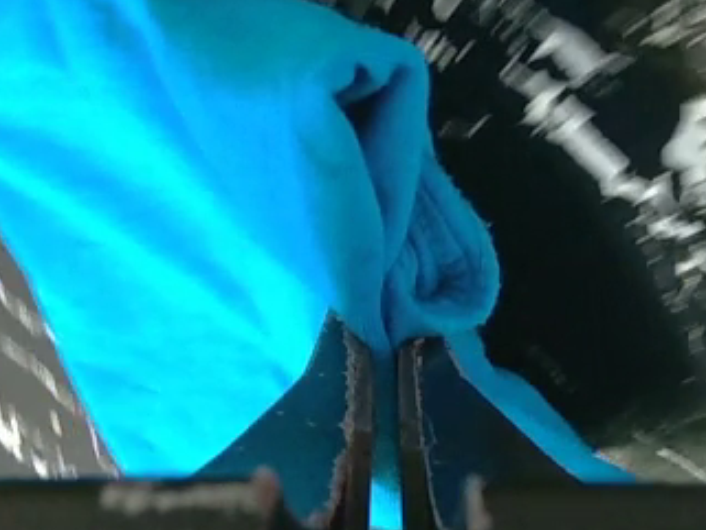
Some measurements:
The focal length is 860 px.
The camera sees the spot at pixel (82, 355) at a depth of 30 cm.
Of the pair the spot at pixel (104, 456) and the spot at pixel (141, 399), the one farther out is the spot at pixel (104, 456).
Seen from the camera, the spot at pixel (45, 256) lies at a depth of 28 cm.
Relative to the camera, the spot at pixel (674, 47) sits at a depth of 20 cm.
